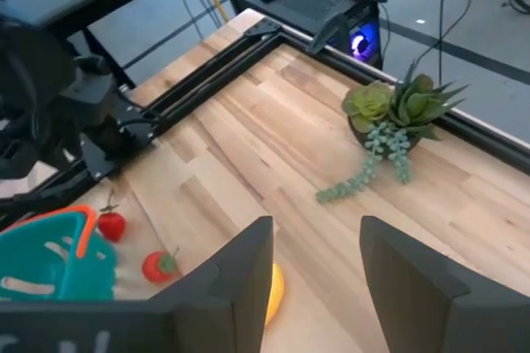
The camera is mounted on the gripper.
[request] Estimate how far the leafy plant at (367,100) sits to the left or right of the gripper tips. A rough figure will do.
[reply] 3 inches to the right
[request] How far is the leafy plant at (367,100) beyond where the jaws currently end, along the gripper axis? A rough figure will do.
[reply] 13 inches
